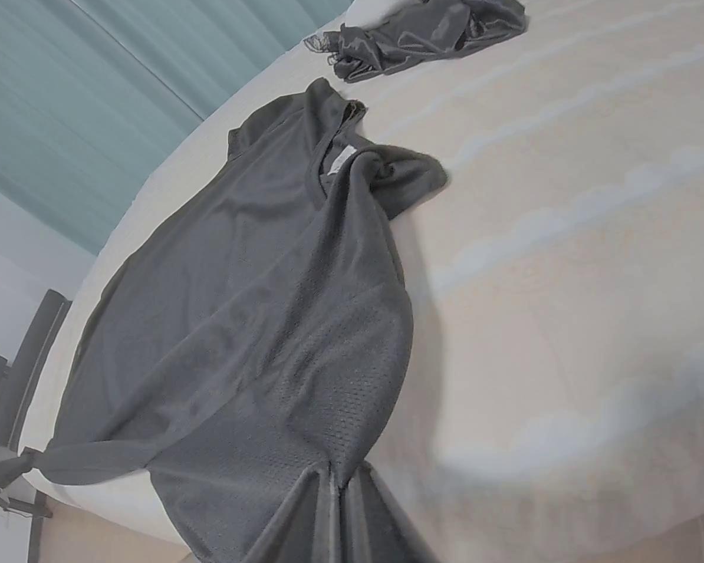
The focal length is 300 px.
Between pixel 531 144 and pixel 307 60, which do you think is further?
pixel 307 60

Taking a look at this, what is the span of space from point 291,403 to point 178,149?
141.5 cm

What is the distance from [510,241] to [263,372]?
0.13 meters

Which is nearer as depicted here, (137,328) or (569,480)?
(569,480)

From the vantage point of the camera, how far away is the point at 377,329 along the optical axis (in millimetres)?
121

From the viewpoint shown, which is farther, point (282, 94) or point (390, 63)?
point (282, 94)

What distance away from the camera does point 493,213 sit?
136 mm

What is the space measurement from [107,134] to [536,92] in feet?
7.22

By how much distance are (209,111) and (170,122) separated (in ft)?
0.82

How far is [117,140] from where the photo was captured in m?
1.49

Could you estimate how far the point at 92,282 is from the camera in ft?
2.47

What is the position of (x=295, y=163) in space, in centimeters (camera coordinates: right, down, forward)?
(-5.1, -11.0, 27.1)

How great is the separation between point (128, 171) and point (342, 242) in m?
2.22

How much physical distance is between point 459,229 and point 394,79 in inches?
9.17

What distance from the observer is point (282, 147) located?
1.020ft

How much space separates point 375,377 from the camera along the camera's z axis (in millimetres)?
110

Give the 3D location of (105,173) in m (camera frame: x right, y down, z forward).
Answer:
(-1.644, -0.763, 1.632)

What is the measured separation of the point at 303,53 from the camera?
73.5cm

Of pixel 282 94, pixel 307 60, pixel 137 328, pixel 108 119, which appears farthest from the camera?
pixel 108 119

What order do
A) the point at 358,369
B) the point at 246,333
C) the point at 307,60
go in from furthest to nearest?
the point at 307,60 → the point at 246,333 → the point at 358,369

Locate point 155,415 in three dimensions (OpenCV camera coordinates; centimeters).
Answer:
(-14.6, 9.8, 18.7)

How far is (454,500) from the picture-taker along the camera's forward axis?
83mm

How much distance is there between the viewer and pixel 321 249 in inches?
6.43
